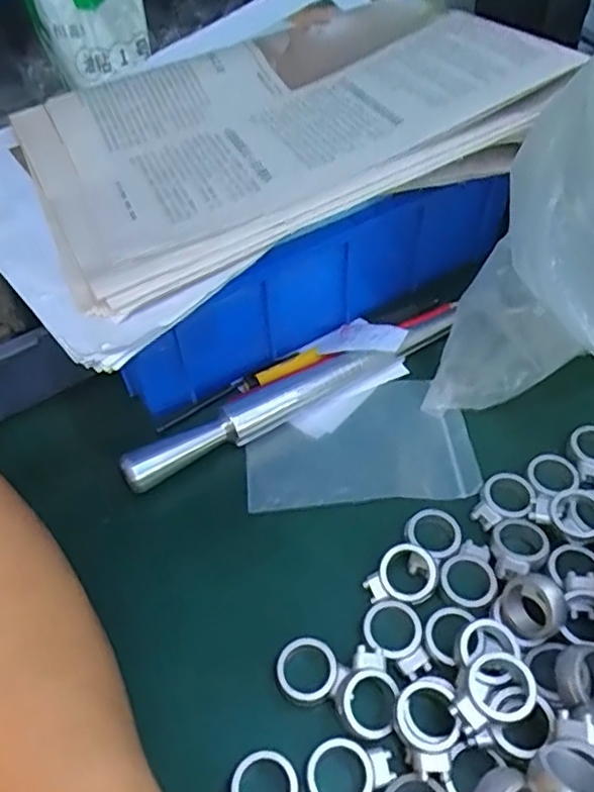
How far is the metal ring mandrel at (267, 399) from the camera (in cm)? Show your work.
Edges: (119, 464), (453, 314)
True size ≈ 20.9 cm
Apparent size = √((453 - 119)² + (464 - 314)²) = 366 px
Focal length ≈ 630 px
Distance from the camera = focal length × true size / apparent size = 630 × 20.9 / 366 = 36.0 cm
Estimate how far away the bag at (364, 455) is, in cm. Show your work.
Edges: (245, 452), (470, 438)
True size ≈ 12.5 cm
Apparent size = √((470 - 245)² + (452 - 438)²) = 225 px
Distance from the camera = focal length × true size / apparent size = 630 × 12.5 / 225 = 35.0 cm
